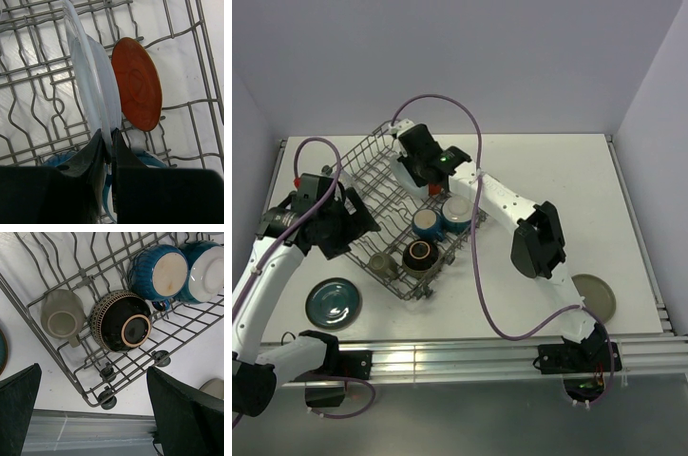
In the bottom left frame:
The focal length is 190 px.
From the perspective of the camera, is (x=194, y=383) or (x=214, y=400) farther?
(x=194, y=383)

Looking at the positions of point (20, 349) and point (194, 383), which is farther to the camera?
point (194, 383)

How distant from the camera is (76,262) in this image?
288 mm

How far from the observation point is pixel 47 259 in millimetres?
266

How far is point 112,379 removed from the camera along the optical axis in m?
0.358

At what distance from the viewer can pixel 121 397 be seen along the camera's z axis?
450 mm

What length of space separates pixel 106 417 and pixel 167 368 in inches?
7.55

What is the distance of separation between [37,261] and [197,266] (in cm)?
25.1

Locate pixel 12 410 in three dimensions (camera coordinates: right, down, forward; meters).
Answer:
(-0.054, 0.036, 0.100)

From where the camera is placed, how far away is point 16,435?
0.104 meters

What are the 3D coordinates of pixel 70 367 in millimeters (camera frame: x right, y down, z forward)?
(-78, 44, 354)

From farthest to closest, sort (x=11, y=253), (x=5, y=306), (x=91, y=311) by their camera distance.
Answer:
(x=91, y=311)
(x=5, y=306)
(x=11, y=253)

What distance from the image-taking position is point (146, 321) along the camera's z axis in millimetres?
304

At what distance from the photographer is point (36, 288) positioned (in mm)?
277

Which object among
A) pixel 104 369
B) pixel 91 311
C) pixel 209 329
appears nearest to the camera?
pixel 91 311

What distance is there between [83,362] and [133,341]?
112 millimetres

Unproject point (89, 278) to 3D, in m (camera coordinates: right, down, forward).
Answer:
(-0.035, -0.102, 0.297)

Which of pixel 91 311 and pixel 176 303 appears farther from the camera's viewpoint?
pixel 176 303

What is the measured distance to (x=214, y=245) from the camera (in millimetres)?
325

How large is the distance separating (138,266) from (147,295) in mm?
46

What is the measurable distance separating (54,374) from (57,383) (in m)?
0.022

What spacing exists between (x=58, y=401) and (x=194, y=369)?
1.233ft

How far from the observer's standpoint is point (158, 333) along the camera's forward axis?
422mm
